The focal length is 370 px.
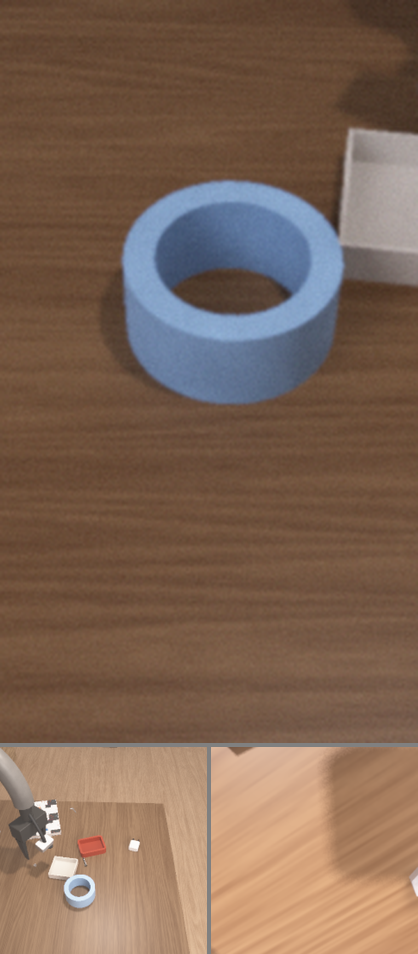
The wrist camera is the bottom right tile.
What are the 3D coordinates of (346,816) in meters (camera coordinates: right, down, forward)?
(0.010, -0.011, 0.122)

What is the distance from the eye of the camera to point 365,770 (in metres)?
0.117

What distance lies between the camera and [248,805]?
12.3 centimetres

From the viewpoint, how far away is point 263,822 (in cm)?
12.4

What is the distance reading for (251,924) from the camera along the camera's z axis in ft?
0.443

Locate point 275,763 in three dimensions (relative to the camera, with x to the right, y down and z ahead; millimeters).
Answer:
(-12, -28, 118)

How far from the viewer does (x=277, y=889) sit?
131 millimetres

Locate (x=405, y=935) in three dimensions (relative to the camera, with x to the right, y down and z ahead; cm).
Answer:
(3.3, 3.1, 13.3)

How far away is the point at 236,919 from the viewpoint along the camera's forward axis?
0.135 meters

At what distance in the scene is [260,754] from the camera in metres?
0.118

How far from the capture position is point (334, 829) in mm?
123

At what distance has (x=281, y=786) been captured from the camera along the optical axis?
120mm
